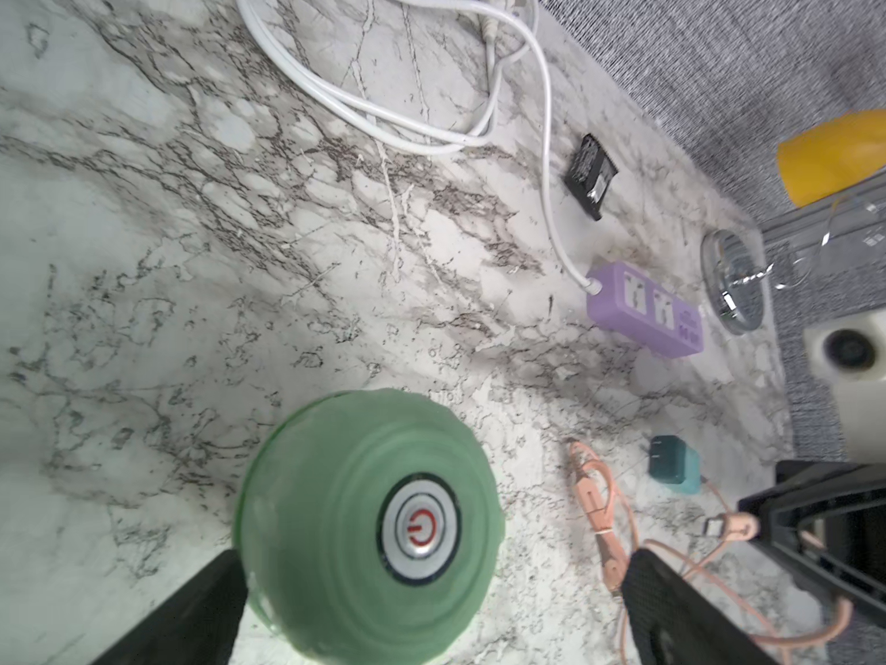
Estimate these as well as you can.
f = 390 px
Centering the tool tip on the purple power strip at (644, 312) calls for a sideways translation of 202 mm to the right.
The approach-axis offset between the TCP and the purple power strip at (644, 312) is 275 mm.
Along the gripper's pointing direction, the teal cube charger at (675, 468) lies ahead of the fingertips by 207 mm.
